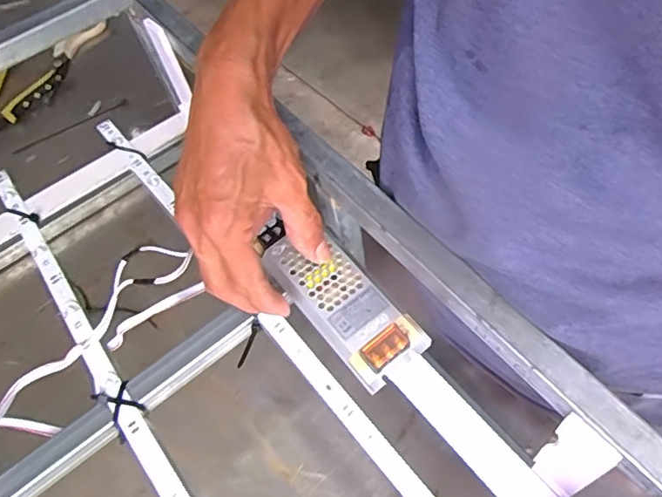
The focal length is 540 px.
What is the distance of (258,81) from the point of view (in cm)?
31.6

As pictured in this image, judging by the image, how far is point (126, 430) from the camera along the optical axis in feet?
1.213

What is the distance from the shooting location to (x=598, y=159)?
0.227 metres

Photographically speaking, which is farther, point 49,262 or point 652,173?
point 49,262

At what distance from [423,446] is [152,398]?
0.217 m

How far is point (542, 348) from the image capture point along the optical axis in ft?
0.877

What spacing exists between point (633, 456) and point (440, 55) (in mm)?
209

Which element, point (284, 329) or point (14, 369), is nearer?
point (284, 329)

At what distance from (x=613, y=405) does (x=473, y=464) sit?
11.7 centimetres

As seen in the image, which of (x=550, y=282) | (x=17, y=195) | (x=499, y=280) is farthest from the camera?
(x=17, y=195)

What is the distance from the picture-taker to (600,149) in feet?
0.738

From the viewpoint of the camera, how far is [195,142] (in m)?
0.320

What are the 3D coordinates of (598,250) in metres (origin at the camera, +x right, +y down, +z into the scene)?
(0.116, 0.001, 0.227)

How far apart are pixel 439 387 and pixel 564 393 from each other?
11.6 centimetres

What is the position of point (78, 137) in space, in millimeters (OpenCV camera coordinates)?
(-312, -138, 703)

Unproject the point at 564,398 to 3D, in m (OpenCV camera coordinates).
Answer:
(0.114, 0.073, 0.256)

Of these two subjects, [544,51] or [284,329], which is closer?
[544,51]

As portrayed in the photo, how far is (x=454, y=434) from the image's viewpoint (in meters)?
0.348

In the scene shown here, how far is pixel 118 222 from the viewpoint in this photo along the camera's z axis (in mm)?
625

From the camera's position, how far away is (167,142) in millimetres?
533

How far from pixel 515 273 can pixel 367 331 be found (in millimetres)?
131

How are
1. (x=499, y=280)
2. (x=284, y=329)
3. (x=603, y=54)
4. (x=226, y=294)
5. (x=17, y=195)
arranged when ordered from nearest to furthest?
(x=603, y=54)
(x=499, y=280)
(x=226, y=294)
(x=284, y=329)
(x=17, y=195)

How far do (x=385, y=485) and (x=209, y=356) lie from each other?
0.176m
